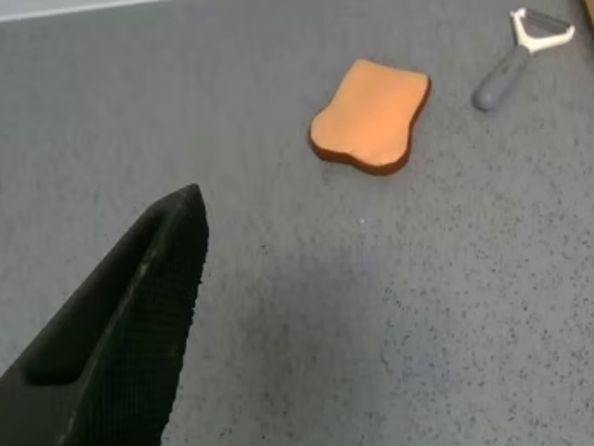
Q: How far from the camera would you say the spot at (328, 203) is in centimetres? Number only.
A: 51.1
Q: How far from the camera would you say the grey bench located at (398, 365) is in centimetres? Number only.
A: 43.4
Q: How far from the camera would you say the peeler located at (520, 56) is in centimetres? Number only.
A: 52.9
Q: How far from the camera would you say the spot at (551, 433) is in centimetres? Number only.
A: 39.0
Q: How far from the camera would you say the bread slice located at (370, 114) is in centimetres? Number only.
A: 52.1
